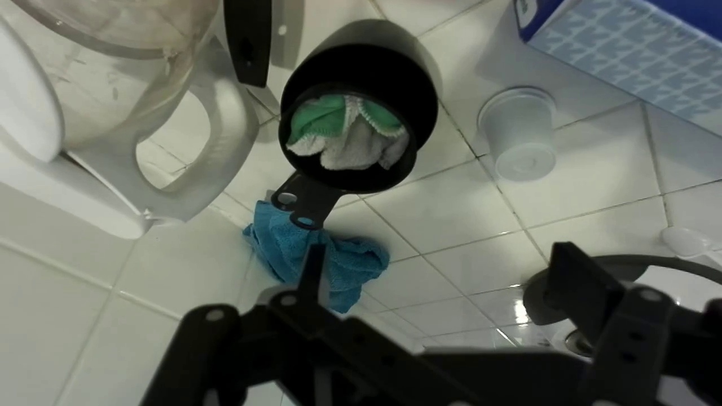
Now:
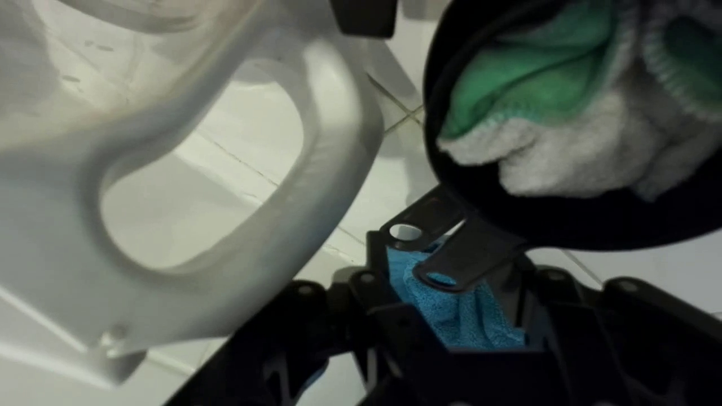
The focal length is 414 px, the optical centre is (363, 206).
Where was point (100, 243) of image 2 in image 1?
[142, 178]
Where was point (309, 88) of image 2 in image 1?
[218, 106]
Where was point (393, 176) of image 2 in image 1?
[264, 158]
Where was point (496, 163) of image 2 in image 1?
[318, 155]
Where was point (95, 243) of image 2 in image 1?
[140, 177]
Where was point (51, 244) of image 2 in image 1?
[127, 176]
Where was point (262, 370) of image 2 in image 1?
on the gripper
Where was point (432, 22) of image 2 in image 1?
[289, 72]
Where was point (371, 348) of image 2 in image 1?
on the gripper
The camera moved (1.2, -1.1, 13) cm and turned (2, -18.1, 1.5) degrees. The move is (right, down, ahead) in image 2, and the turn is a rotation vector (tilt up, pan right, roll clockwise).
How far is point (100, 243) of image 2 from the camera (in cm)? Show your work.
Same point in image 1: (142, 178)
Lens distortion: small
With the camera's turn undone = (142, 178) rotated by (-2, 18.1, -1.5) degrees = (290, 198)
Parallax in x = 290 - 100 = 190 px
Pixels from centre = 290 - 363 = -73 px
Depth = (focal length * move right - pixels from centre * move ahead) / parallax = (414 * 1.2 - (-73) * 13) / 190 = (496.8 - (-949)) / 190 = 1445.8 / 190 = 7.6 cm
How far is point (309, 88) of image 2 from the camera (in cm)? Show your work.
Same point in image 1: (218, 106)
Lens distortion: small
With the camera's turn undone = (218, 106) rotated by (-2, 18.1, -1.5) degrees = (353, 128)
Parallax in x = 353 - 309 = 44 px
Pixels from centre = 353 - 363 = -10 px
Depth = (focal length * move right - pixels from centre * move ahead) / parallax = (414 * 1.2 - (-10) * 13) / 44 = (496.8 - (-130)) / 44 = 626.8 / 44 = 14.2 cm
